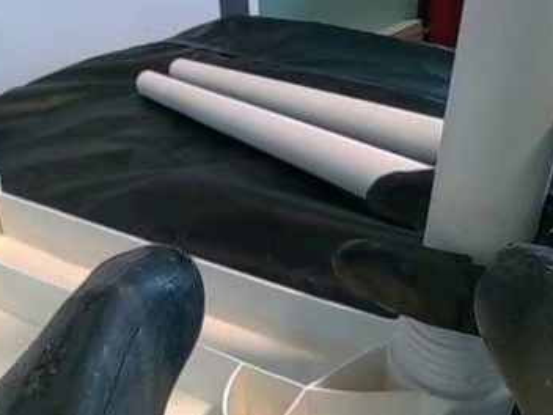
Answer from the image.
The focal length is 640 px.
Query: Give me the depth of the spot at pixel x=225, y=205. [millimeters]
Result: Approximately 482 mm.
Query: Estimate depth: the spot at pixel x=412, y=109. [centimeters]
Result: 66.9 cm, roughly.
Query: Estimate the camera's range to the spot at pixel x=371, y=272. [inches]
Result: Its depth is about 8.9 in.
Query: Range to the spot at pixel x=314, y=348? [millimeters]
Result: Roughly 301 mm.
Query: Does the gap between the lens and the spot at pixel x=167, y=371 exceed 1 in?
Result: yes
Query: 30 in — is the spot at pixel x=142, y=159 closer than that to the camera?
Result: yes
